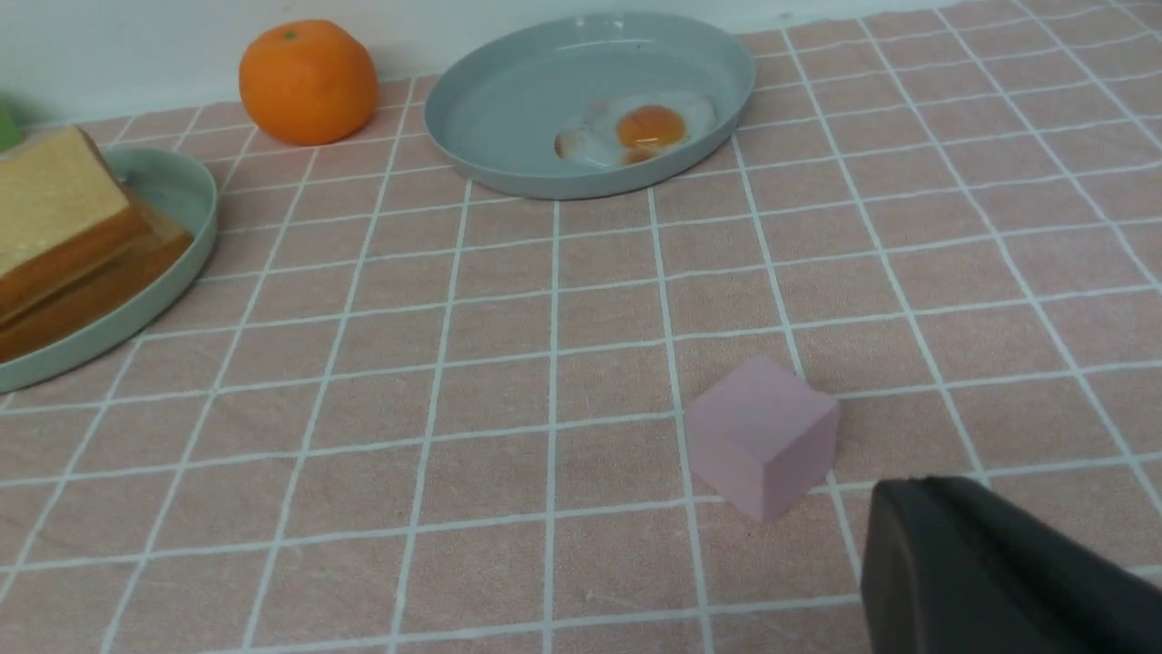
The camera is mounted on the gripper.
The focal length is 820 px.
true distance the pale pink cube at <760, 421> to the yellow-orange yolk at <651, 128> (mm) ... 232
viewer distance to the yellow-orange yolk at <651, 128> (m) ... 0.44
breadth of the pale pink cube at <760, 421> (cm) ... 5
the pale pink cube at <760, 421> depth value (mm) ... 255
